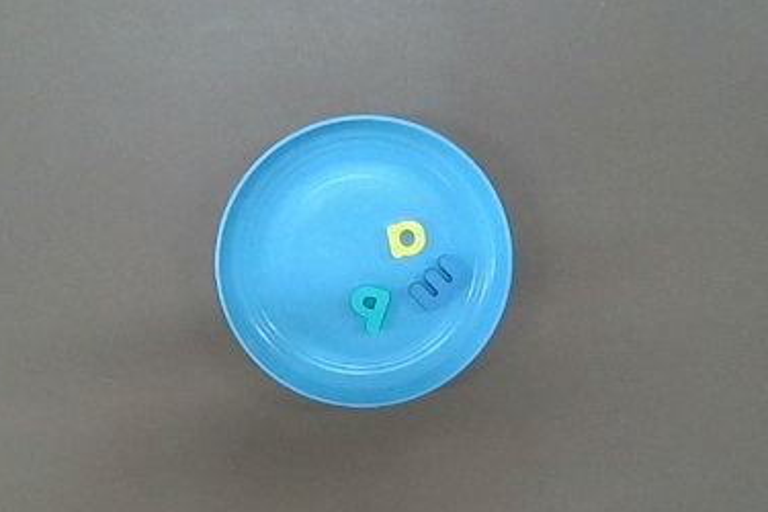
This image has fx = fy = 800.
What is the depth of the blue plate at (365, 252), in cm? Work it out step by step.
Physical span ≈ 19.5 cm
Opposite edges: (216, 261), (510, 261)
Span in the image = 510 − 216 = 294 px
Distance = focal length × physical span / span in the image = 800 × 19.5 / 294 = 53.1 cm
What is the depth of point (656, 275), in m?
0.55
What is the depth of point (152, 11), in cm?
51.5
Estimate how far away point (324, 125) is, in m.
0.51
